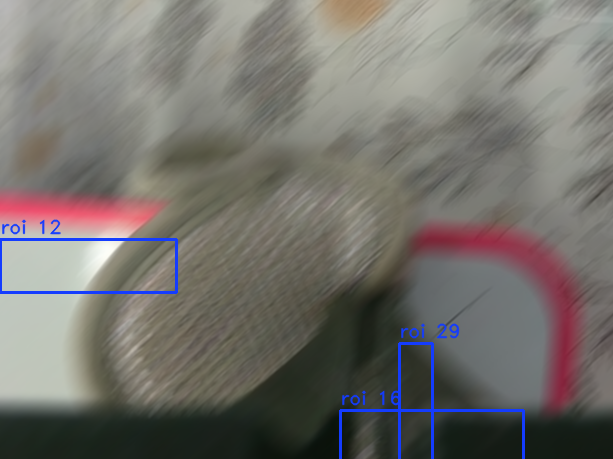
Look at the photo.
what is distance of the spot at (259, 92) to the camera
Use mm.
291 mm.

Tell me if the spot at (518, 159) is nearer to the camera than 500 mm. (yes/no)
Yes.

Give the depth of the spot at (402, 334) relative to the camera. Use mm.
112 mm.

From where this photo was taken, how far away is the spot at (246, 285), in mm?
142 mm.

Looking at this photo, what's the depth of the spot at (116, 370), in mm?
144 mm.

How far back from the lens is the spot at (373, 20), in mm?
238 mm.

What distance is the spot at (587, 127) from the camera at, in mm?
174 mm.

